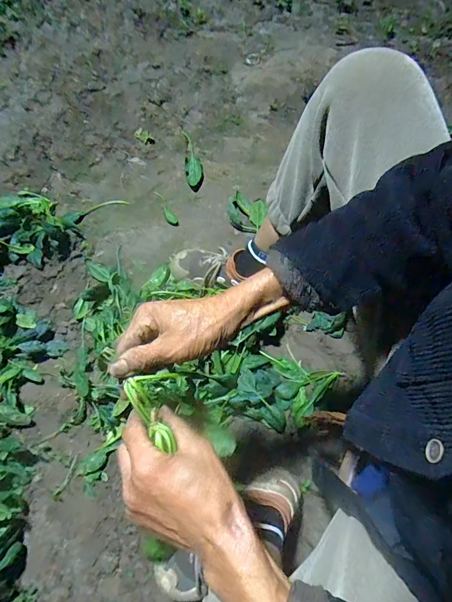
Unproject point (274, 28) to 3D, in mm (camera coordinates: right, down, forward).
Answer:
(161, -900, 1196)

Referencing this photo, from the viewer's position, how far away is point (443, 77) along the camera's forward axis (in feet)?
3.654

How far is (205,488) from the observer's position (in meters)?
0.273

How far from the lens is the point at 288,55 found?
1105 millimetres

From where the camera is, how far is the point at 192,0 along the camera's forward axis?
4.098 ft

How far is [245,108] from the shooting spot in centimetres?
102.2

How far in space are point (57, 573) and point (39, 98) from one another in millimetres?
1207

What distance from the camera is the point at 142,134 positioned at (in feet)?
3.252

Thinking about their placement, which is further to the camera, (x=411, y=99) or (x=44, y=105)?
(x=44, y=105)

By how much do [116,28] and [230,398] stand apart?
4.219ft

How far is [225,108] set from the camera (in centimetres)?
102.9

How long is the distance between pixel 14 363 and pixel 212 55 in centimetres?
107.1

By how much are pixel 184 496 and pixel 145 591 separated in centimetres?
44.0

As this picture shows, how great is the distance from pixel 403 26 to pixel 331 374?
118.1 centimetres

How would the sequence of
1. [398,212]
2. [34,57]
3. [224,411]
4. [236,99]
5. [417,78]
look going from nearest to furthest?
[398,212], [417,78], [224,411], [236,99], [34,57]

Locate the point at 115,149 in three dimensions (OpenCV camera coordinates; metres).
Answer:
(-0.297, -0.406, 0.974)

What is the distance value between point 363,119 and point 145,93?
2.853 ft

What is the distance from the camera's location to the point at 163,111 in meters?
1.041

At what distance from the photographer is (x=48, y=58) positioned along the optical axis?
3.834 ft

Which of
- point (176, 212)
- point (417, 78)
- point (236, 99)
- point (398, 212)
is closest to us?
point (398, 212)

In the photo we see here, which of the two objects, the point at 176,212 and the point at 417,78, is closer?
the point at 417,78

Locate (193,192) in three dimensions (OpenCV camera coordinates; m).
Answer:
(-0.085, -0.283, 0.943)

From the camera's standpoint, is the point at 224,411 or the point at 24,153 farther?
the point at 24,153
